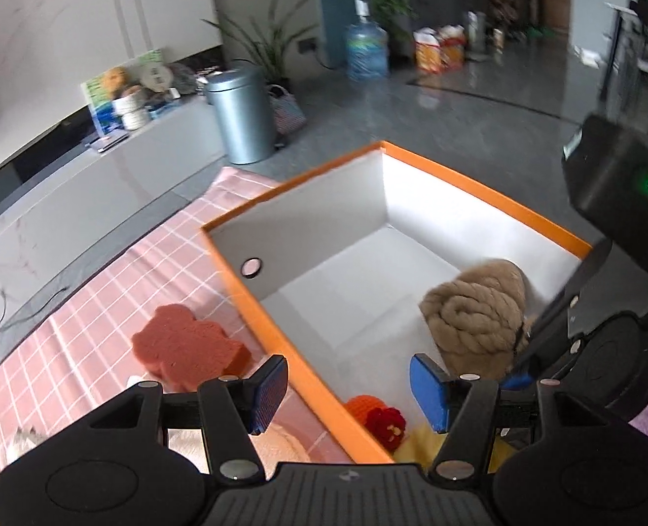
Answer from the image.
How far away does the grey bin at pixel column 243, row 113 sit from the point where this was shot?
137.7 centimetres

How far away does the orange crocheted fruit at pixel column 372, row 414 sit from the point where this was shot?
21.1 centimetres

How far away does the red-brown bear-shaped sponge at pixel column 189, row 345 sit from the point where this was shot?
28.4 centimetres

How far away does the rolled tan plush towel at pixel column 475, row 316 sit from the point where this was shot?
25.6 centimetres

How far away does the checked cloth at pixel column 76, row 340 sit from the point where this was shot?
35.4 centimetres

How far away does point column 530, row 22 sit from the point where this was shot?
360.5 centimetres

